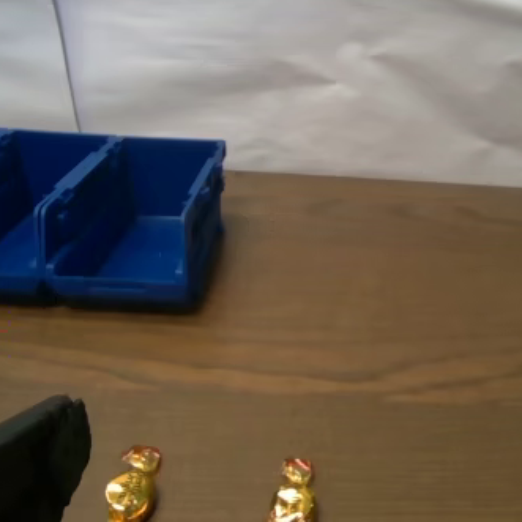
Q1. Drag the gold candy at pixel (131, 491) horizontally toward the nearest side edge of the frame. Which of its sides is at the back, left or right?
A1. right

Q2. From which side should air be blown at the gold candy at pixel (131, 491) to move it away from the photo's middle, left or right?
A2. right

